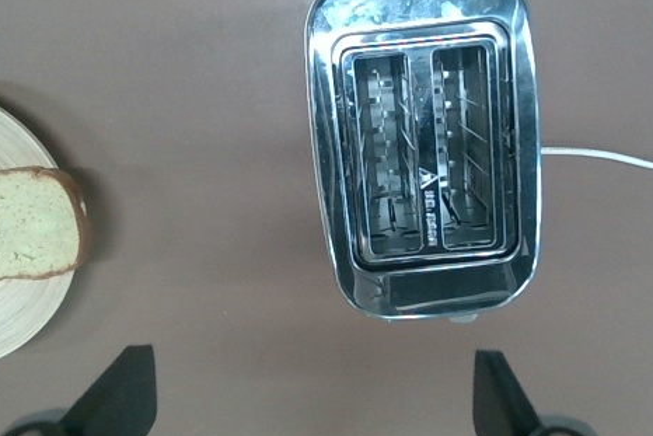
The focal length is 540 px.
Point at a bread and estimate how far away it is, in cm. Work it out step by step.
Pixel: (23, 225)
Opposite edges: (12, 169), (22, 278)
Apparent size = √((22 - 12)² + (278 - 169)²) = 109 px
Real size ≈ 11.4 cm
Distance from the camera = focal length · real size / apparent size = 540 · 11.4 / 109 = 56.5 cm
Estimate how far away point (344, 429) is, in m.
0.62
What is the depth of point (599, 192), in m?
0.56
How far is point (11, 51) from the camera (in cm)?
54.3
